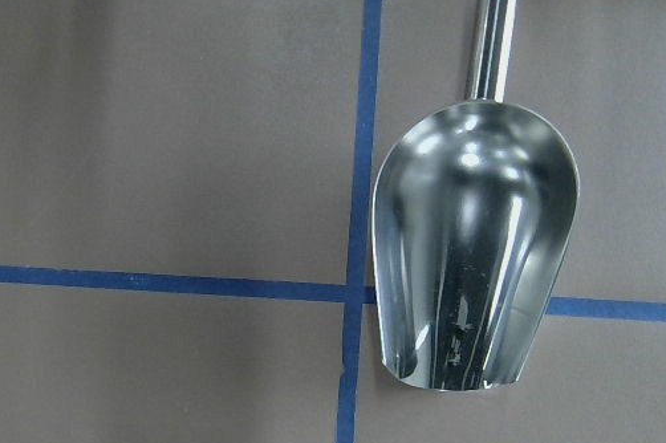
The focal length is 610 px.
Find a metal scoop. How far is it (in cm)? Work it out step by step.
Position in the image: (476, 244)
Edges: (379, 167), (575, 210)
Size in pixels = sqrt((575 - 379)^2 + (210 - 167)^2) = 201 px
Actual size: about 9.5 cm
Depth = focal length * actual size / size in pixels = 610 * 9.5 / 201 = 28.8 cm
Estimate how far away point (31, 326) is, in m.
0.357
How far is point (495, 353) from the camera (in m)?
0.312
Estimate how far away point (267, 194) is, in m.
0.348
